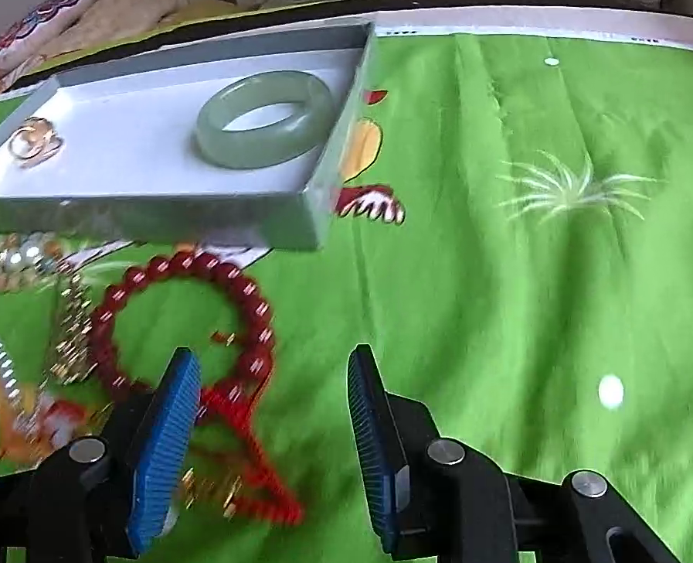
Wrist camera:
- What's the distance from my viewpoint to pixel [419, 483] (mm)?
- Looks like 77 mm.
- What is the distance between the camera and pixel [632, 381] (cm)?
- Estimated at 13.4 cm.
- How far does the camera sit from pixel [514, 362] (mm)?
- Depth: 148 mm.
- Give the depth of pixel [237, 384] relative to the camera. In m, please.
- It's roughly 0.156 m from the lens.
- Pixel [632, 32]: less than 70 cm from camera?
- Yes
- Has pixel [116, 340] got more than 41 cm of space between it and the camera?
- No
